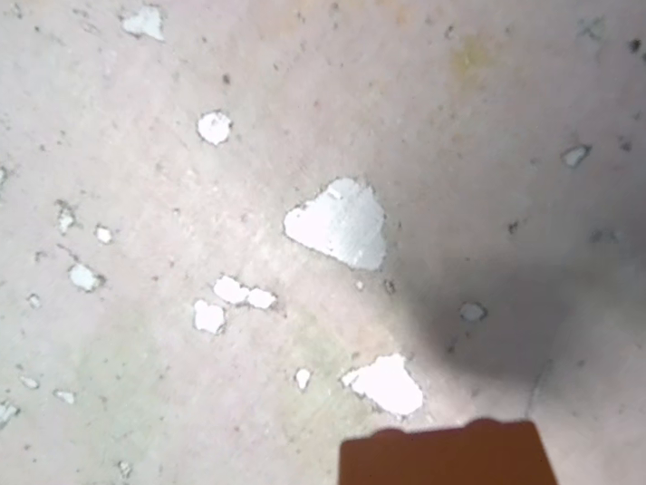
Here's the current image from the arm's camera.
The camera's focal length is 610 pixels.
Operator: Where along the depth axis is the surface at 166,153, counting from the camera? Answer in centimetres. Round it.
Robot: 13 centimetres
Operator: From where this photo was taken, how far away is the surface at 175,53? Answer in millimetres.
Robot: 120 millimetres
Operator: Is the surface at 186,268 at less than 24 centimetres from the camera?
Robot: Yep
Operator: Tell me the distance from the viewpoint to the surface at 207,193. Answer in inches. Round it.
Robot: 5 inches
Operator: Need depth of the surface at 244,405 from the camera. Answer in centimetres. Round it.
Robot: 15 centimetres
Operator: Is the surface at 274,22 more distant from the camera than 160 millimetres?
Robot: Nope
